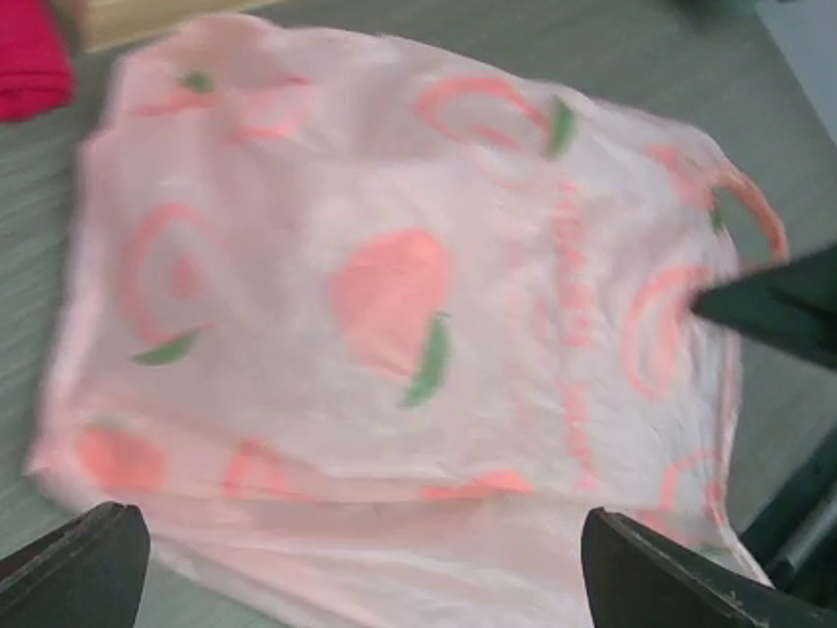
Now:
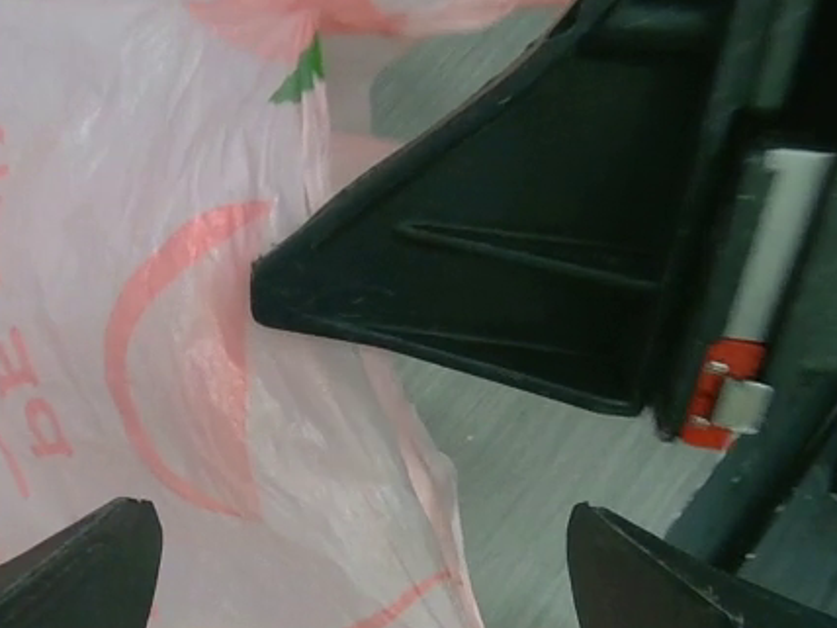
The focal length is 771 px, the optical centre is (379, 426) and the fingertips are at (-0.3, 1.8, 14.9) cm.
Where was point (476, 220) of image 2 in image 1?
[799, 291]
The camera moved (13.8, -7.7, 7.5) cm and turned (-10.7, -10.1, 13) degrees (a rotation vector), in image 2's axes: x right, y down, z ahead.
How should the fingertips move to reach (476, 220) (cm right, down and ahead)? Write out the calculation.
Same point in image 1: (799, 291)
Lens distortion: small
With the camera's turn undone = (799, 291) rotated by (10.7, 10.1, -13) degrees = (964, -21)
Shift in x = 964 - 476 = 488 px
Pixels from centre = 964 - 379 = 585 px
Depth = (focal length · move right - pixels from centre · move ahead) / shift = (771 · 13.8 - 585 · 7.5) / 488 = (10639.8 - 4387.5) / 488 = 6252.3 / 488 = 12.8 cm
Right of the camera = (x - centre x) · depth / focal length = (476 - 379) · 12.8 / 771 = 1.6 cm
Down from the camera = (y - centre y) · depth / focal length = (220 - 426) · 12.8 / 771 = -3.4 cm
Offset = (right, down, depth) - fingertips = (1.6, -3.4, 12.8) - (-0.3, 1.8, 14.9) = (1.9, -5.2, -2.1) cm
Would the fingertips close on that exact spot? no
